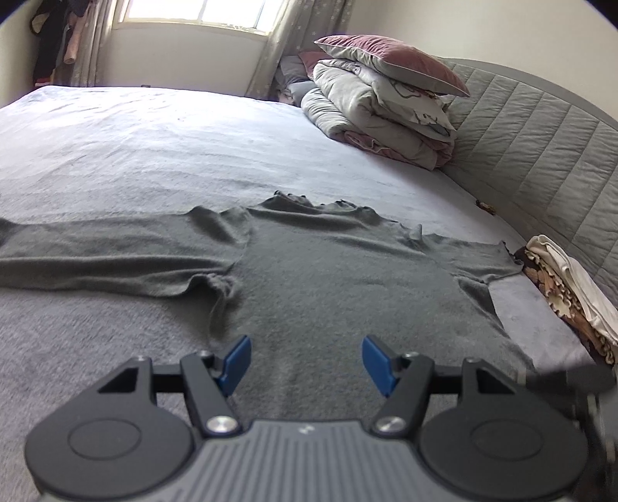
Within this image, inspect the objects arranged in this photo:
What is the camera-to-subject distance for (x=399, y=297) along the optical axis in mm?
322

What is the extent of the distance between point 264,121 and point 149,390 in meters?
0.99

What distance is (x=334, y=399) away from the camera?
7.69 inches

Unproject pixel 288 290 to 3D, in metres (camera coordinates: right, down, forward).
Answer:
(-0.017, 0.017, 0.272)

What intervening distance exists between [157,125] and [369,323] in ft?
2.22

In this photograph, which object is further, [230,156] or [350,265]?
[230,156]

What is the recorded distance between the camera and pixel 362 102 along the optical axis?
32.76 inches

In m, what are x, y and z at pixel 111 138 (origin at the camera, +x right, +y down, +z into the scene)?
(-0.411, -0.284, 0.457)

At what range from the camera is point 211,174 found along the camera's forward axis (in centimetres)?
42.9

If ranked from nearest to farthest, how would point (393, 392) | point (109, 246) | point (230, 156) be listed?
point (393, 392), point (109, 246), point (230, 156)

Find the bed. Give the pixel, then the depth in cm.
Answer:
[135, 146], 44.8 cm

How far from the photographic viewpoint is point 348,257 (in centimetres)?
35.6

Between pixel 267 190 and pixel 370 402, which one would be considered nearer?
pixel 370 402

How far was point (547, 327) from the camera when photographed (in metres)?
0.39

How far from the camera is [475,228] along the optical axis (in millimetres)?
664

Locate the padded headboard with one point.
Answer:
[540, 128]

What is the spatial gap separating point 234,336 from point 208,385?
0.14 meters

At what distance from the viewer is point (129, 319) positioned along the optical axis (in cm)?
19.4

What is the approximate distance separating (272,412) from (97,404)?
13.6 cm
